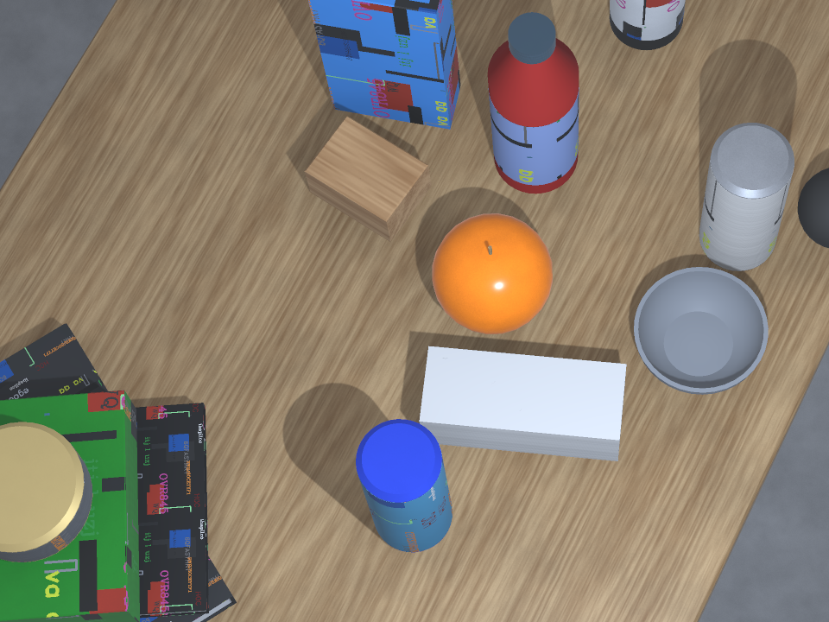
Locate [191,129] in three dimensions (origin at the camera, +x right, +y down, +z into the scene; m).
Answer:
(-0.161, -0.131, 1.530)

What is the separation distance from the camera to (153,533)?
1.396 metres

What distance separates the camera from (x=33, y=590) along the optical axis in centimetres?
134.3

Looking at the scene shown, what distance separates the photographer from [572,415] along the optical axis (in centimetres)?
138.5

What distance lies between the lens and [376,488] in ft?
4.227

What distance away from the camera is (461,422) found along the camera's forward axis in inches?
54.66

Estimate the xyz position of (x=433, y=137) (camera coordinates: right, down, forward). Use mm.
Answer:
(14, -124, 1515)

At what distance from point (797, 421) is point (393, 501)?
0.889m

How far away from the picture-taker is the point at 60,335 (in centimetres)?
146.0

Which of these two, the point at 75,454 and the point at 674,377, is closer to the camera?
the point at 75,454

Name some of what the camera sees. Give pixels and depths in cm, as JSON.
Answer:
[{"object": "bowl", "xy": [700, 330], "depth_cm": 144.6}]

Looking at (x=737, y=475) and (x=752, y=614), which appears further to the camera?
(x=752, y=614)

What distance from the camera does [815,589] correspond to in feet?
6.652

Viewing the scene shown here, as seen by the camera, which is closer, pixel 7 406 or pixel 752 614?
pixel 7 406

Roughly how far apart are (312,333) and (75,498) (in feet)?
0.736

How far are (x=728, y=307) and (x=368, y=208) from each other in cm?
25.5

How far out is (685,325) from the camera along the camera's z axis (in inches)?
57.02

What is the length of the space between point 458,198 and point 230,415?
0.730ft
